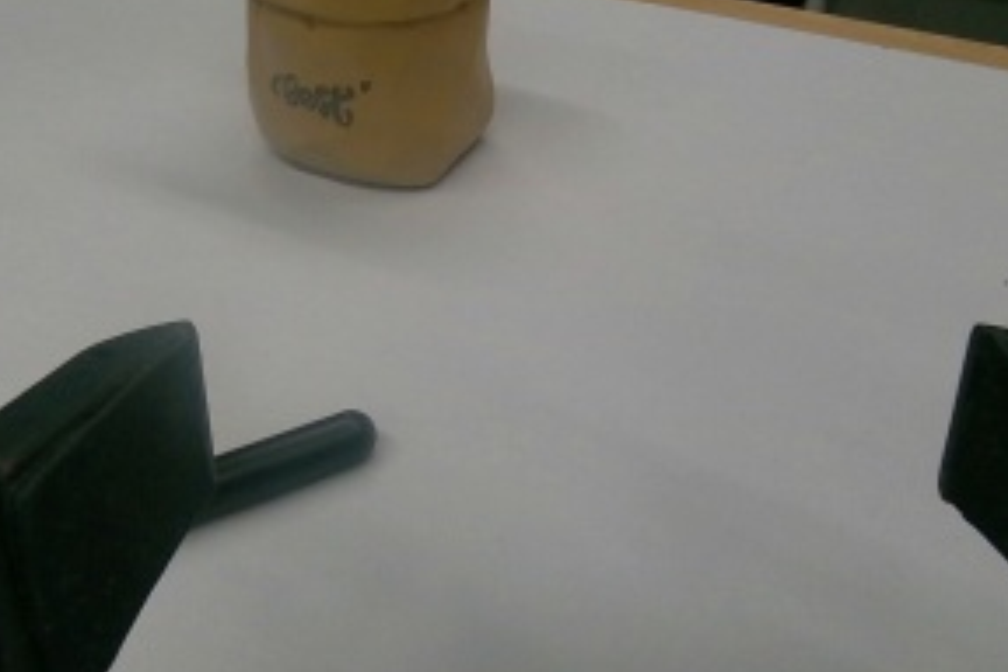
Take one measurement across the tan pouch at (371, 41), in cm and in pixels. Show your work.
Real span ≈ 7.5 cm
Edges: (248, 45), (483, 38)
Span in pixels = √((483 − 248)² + (45 − 38)²) = 235 px
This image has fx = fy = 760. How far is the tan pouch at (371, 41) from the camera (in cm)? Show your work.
Depth = focal length × real span ÷ span in pixels = 760 × 7.5 ÷ 235 = 24.3 cm
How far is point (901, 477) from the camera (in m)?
0.169
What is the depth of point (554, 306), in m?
0.215
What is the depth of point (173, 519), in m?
0.079
